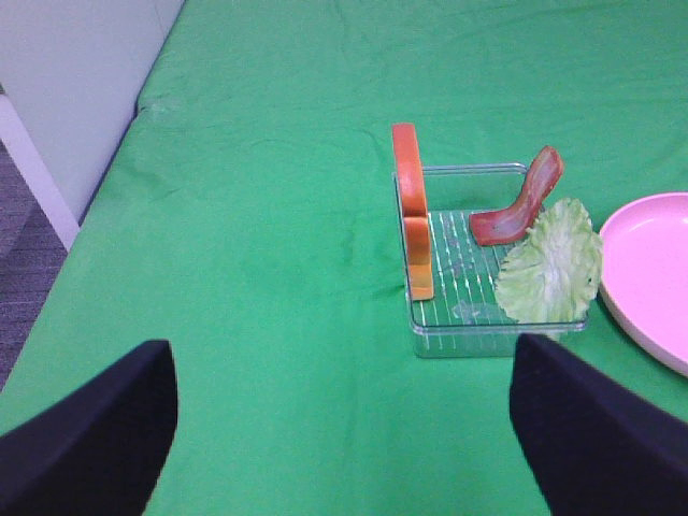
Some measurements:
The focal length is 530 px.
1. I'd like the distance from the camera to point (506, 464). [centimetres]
37.7 cm.
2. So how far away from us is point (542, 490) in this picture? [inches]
4.2 in.
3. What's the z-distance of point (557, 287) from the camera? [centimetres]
43.9 cm.
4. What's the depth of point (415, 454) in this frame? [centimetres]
38.4 cm.
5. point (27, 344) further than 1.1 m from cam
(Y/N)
N.
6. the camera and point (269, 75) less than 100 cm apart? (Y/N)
Y.
